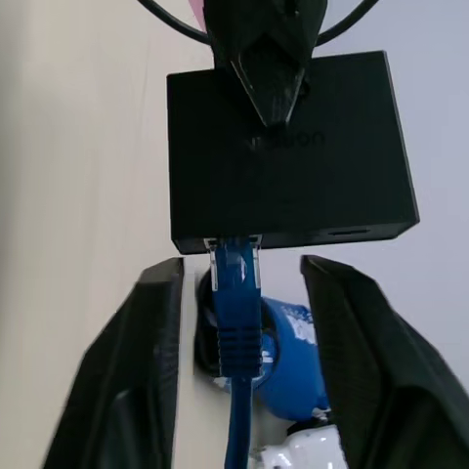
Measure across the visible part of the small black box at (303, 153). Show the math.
Actual span ≈ 6.3 cm
Opposite edges: (169, 168), (403, 142)
Span in pixels = √((403 - 169)² + (168 - 142)²) = 235 px
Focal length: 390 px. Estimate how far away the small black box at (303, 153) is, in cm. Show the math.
Depth = focal length × actual span / span in pixels = 390 × 6.3 / 235 = 10.5 cm
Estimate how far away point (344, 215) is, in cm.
9.8
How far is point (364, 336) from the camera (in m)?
0.07
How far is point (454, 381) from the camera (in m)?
0.06
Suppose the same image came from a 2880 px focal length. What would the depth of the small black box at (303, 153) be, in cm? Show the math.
Depth = focal length × actual span / span in pixels = 2880 × 6.3 / 235 = 77.2 cm
